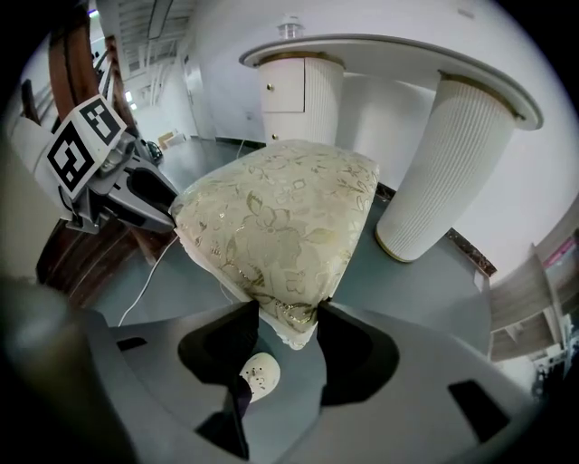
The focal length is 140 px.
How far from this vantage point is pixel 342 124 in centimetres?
70.9

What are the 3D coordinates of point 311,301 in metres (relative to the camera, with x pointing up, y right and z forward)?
(-0.045, 0.016, 0.089)

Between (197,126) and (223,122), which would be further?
(197,126)

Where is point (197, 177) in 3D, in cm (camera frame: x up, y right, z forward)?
(56.5, -87.5, 111.5)

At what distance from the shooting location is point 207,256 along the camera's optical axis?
0.376 feet

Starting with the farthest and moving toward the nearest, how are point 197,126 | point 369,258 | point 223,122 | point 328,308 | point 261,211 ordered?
point 197,126 → point 223,122 → point 369,258 → point 261,211 → point 328,308

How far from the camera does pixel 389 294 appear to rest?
45.0 centimetres

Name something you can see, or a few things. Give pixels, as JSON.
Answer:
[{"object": "dressing table", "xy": [390, 53]}, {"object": "ribbed pedestal", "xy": [442, 172]}]

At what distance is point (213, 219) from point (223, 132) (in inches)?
94.29

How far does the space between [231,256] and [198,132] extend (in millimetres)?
3676

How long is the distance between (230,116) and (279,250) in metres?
2.165

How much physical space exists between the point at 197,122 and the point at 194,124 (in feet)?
1.016

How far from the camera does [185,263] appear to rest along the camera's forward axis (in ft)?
1.768

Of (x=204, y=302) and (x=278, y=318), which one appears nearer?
(x=278, y=318)

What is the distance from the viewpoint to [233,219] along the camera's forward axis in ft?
0.394

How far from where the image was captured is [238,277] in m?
0.103

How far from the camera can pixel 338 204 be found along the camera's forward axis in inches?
4.88

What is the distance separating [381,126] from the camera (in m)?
0.594
